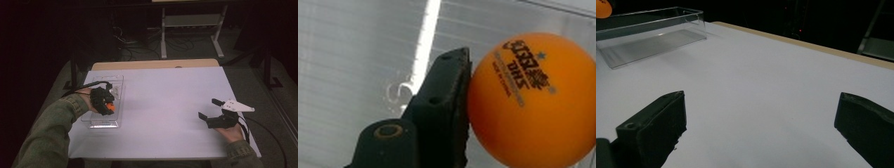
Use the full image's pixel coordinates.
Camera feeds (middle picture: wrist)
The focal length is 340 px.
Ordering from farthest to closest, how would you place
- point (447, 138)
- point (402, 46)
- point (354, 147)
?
1. point (354, 147)
2. point (402, 46)
3. point (447, 138)

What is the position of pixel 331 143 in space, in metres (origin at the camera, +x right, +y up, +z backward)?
(-0.084, -0.044, -0.273)

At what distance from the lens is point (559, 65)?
0.244 ft

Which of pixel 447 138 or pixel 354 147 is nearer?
pixel 447 138

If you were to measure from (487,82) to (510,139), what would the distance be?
0.014m

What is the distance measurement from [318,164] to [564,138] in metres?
0.246

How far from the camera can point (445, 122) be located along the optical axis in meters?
0.068

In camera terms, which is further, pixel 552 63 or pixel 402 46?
pixel 402 46

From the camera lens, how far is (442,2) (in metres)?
0.218

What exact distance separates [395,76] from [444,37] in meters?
0.045

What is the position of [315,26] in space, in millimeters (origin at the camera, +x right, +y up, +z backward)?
(-91, 41, -253)

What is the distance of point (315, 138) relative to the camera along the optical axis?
10.86 inches

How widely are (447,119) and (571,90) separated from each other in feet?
0.094

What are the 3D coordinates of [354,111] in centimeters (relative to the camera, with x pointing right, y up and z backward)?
(-6.5, -1.9, -25.9)

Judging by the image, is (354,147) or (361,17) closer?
(361,17)

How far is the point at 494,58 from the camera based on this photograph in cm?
8.0

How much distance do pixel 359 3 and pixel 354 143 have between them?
0.102 m

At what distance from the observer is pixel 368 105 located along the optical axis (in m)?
0.254

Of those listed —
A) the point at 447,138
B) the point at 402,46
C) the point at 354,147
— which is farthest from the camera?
the point at 354,147

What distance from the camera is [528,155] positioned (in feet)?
0.244

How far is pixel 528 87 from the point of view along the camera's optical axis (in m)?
0.073

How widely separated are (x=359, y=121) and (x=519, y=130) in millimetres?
203

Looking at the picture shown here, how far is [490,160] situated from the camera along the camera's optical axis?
0.234m
